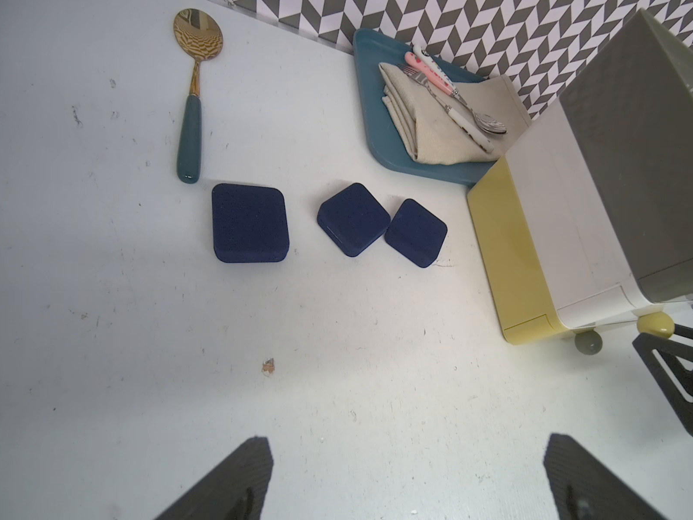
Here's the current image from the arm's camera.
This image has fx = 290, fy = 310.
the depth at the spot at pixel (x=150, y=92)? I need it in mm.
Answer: 312 millimetres.
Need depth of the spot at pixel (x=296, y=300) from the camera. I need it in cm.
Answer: 26.7 centimetres.
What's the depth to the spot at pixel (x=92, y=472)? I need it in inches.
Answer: 7.6 inches.
